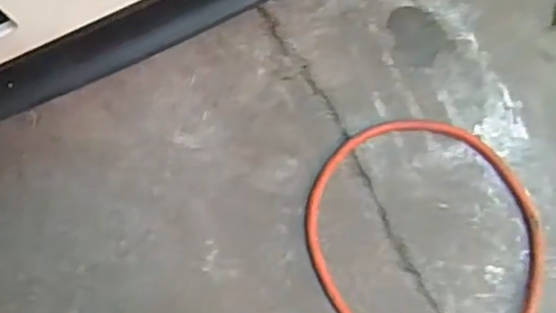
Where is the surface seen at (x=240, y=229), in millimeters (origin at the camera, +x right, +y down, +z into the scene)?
(-35, 68, 589)

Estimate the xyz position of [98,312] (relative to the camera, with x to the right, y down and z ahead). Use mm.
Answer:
(-169, 146, 582)

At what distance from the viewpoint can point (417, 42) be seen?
606 millimetres

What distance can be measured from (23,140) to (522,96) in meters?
0.47

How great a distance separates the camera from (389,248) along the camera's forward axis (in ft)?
1.93

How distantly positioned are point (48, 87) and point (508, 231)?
41.6 centimetres

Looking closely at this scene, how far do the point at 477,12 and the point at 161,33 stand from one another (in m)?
0.33

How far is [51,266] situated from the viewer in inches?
22.86

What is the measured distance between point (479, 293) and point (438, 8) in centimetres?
26.4

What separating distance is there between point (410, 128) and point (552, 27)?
16.3cm

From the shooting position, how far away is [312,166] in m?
0.59

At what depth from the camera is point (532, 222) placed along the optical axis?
57.8 cm

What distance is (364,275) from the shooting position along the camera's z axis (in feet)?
1.92

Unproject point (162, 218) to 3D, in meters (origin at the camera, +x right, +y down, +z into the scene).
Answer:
(-0.110, 0.058, 0.590)

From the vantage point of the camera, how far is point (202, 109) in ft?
1.97

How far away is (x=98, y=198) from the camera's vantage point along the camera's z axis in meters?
0.59

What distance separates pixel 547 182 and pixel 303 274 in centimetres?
23.7

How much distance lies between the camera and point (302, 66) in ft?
1.98
